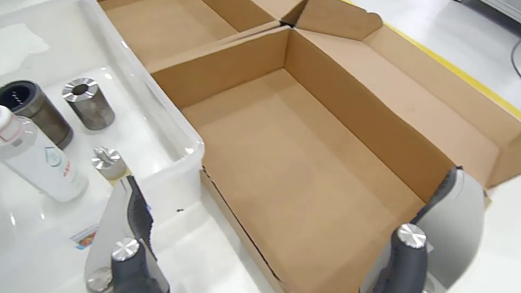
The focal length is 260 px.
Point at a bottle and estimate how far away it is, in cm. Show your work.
Location: (29, 143)
Edges: (3, 164), (33, 123)
Span in the image = sqrt((33 - 3)^2 + (164 - 123)^2) = 51 px
Real span: about 3.9 cm
Distance = focal length * real span / span in the image = 260 * 3.9 / 51 = 19.9 cm
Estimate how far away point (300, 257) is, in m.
0.264
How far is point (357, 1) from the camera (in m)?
1.985
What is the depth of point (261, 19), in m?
0.402
